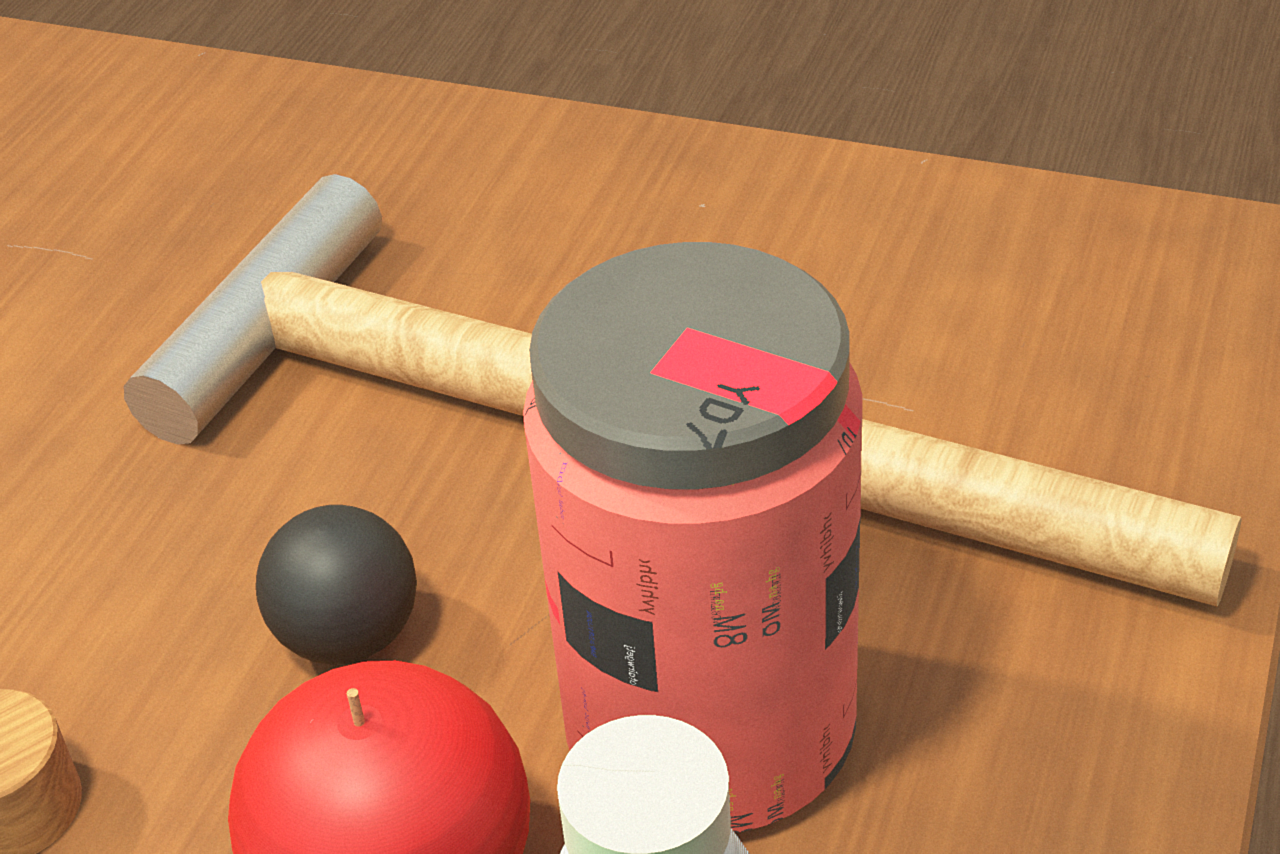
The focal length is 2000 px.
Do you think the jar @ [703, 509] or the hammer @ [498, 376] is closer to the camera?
jar
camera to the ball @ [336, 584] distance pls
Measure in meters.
0.516
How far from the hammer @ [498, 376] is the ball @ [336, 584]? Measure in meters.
0.106
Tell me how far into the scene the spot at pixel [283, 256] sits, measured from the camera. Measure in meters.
0.640
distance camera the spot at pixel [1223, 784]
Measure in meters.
0.498
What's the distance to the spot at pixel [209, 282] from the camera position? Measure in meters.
0.674
